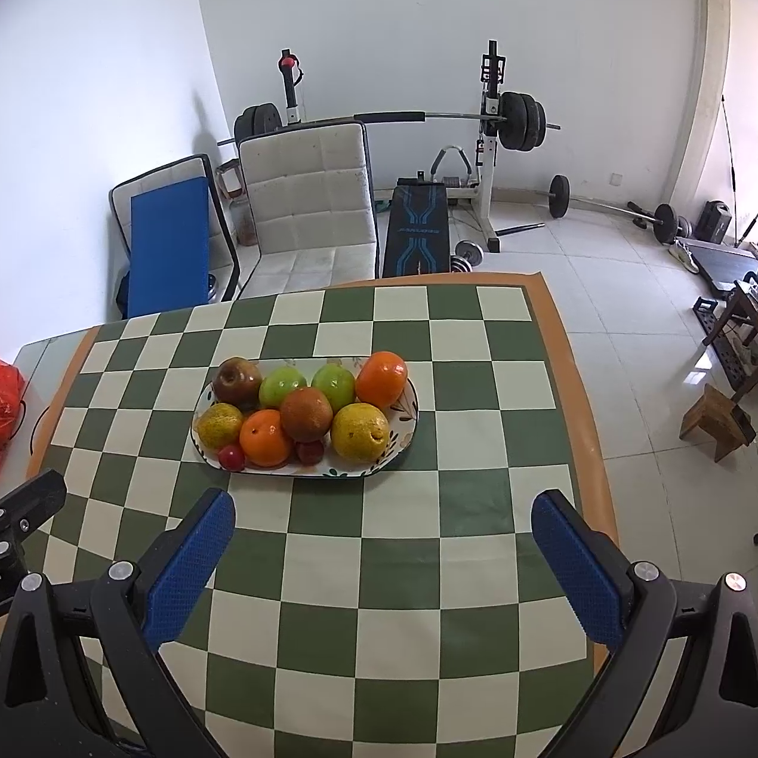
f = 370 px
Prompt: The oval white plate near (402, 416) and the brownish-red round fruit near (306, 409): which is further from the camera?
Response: the oval white plate

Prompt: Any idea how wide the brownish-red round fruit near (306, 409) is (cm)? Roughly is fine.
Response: 5 centimeters

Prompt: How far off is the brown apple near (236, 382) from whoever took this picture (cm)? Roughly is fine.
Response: 40 centimeters

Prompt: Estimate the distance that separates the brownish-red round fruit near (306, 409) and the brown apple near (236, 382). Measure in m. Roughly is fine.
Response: 0.11 meters

